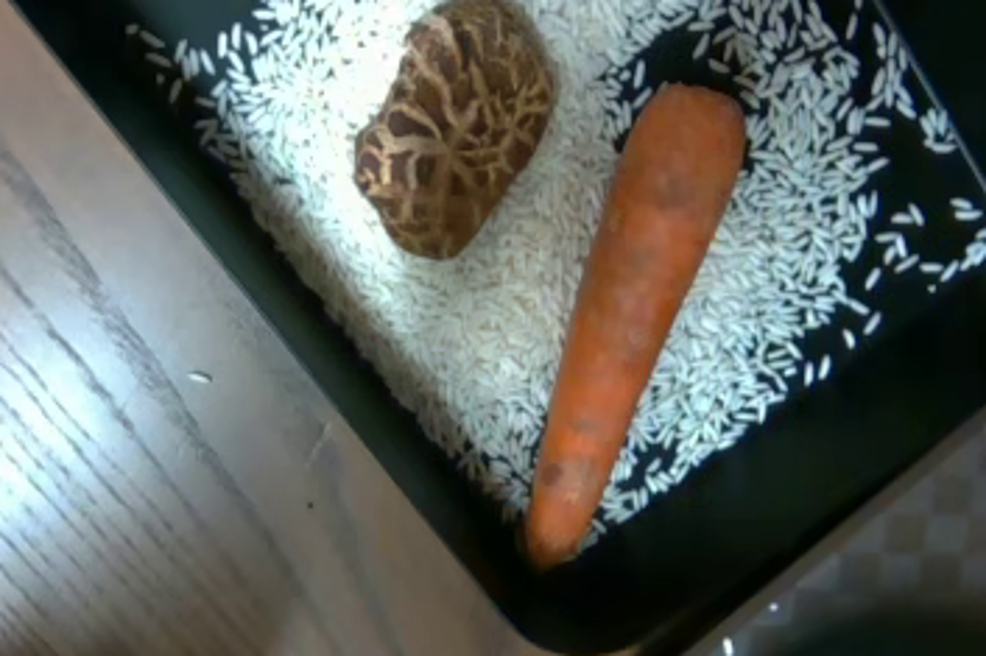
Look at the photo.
Estimate the actual length of the carrot at (x=682, y=152).
A: 0.61m
B: 0.29m
C: 0.14m
D: 0.06m
C
More than 0.01m wide: is that true of the carrot at (x=682, y=152)?
A: Yes
B: No
A
